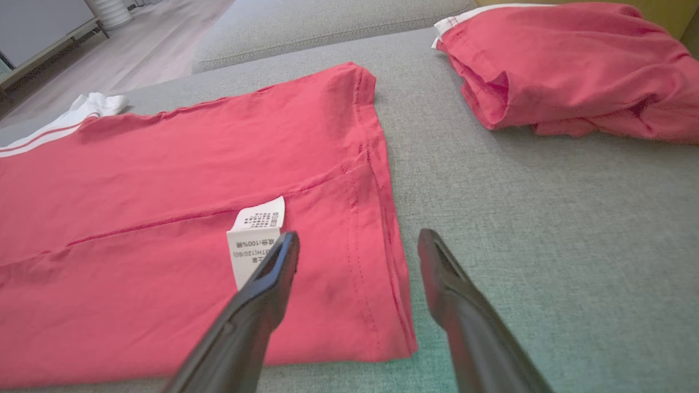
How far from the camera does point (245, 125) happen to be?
24.1cm

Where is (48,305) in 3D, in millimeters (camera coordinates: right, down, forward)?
(-178, 64, 165)

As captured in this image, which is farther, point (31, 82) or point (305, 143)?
point (31, 82)

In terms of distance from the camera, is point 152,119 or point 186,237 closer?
point 186,237

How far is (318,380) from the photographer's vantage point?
4.76 inches

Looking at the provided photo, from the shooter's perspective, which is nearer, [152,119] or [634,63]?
[634,63]

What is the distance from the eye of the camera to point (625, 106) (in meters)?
0.156

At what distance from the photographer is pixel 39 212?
0.218m

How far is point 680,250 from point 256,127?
263 millimetres

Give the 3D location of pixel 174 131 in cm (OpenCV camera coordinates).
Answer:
(-15.0, -5.5, 25.7)

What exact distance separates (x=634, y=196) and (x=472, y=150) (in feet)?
0.286

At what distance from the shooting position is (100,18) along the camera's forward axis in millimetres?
2428

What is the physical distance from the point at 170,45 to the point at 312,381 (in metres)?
2.327

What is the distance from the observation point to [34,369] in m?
0.142

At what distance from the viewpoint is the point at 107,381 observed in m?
0.135

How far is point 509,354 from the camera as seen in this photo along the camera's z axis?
58 millimetres

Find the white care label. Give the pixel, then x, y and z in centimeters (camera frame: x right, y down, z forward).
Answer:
(255, 240), at (-4.6, 2.1, 14.3)

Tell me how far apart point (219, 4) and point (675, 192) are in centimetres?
299.9
